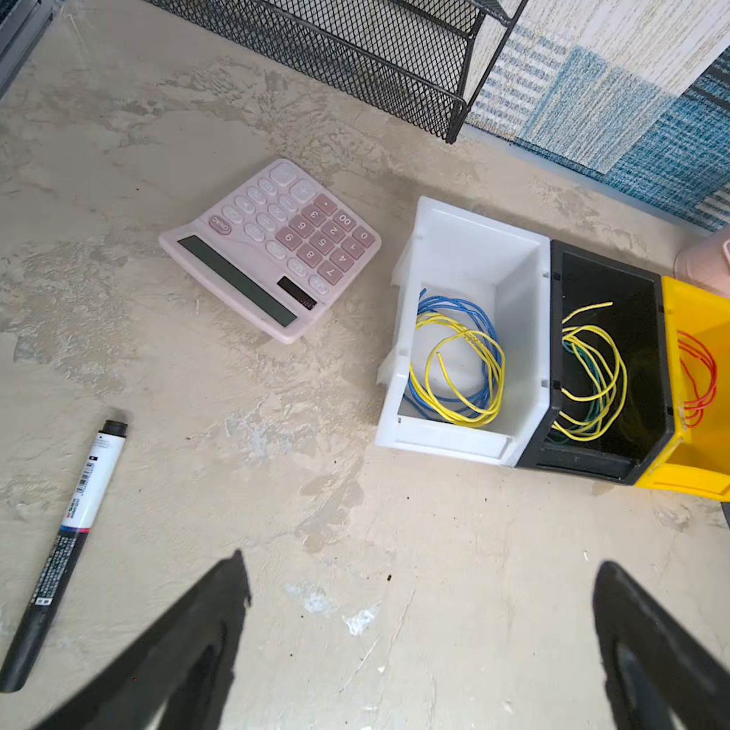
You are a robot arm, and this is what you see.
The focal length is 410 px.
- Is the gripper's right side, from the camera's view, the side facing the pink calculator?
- No.
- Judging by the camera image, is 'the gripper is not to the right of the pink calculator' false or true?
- False.
